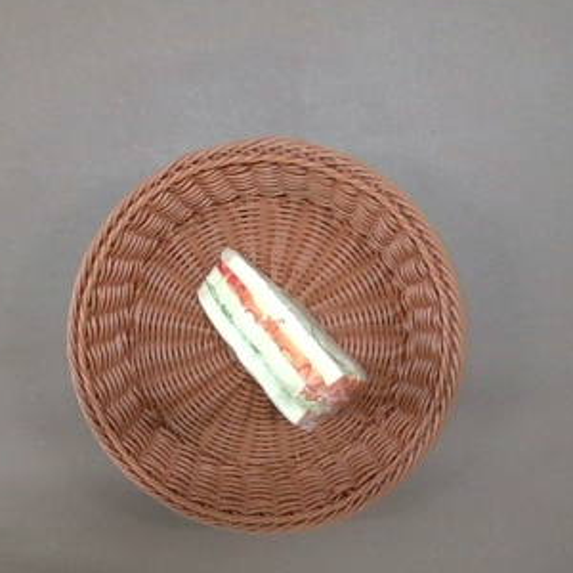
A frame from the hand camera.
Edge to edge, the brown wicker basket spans 29 cm.
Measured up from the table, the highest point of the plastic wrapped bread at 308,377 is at 13 cm.
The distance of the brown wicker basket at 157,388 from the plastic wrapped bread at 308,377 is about 17 cm.
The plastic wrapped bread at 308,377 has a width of 6 cm.
